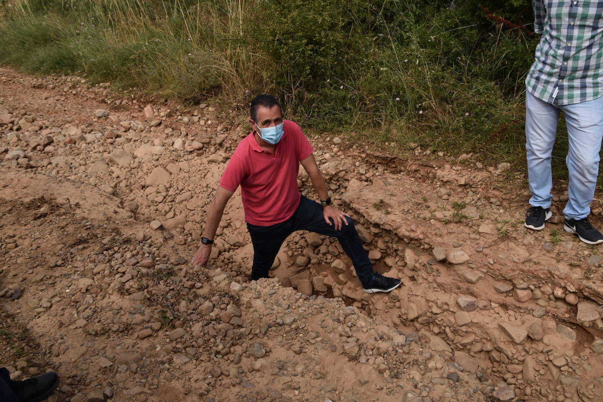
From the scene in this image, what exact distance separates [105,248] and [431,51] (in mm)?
3688

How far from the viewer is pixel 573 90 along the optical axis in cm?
280

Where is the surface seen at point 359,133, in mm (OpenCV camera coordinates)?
(618, -720, 4691)

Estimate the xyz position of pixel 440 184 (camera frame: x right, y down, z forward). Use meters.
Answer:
(1.28, -0.15, 4.05)

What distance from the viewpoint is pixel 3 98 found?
5.92 meters

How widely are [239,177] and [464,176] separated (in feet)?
6.89

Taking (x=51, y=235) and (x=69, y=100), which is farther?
(x=69, y=100)

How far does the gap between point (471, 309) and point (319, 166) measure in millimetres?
2054

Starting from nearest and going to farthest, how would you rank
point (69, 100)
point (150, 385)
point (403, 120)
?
point (150, 385) < point (403, 120) < point (69, 100)

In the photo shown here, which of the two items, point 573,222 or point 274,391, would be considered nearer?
point 274,391

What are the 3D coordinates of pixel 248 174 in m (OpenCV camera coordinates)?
(-0.37, -0.19, 3.11)

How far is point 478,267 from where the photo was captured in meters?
3.35

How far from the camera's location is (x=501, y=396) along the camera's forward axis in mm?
2809

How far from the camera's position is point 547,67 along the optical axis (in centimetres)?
290

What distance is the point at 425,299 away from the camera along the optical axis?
3.51m

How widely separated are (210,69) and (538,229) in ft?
13.5

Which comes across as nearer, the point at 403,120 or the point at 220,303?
the point at 220,303

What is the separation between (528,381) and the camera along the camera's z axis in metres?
2.96

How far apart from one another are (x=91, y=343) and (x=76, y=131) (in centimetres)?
339

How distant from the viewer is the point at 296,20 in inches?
184

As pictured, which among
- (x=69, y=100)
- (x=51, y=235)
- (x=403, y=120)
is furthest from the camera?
(x=69, y=100)

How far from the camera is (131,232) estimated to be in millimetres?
3963

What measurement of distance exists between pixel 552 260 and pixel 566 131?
1.35m
